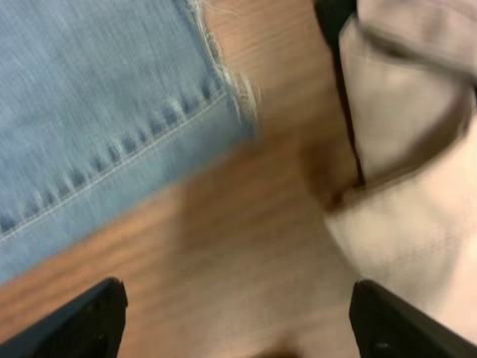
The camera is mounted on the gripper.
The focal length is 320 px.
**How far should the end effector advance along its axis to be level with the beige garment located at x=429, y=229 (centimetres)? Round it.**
2 centimetres.

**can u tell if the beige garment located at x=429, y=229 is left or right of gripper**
Right.

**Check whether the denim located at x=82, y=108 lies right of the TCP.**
No.

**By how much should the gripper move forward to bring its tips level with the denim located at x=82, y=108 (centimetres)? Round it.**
8 centimetres.

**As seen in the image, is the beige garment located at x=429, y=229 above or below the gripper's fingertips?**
Above.

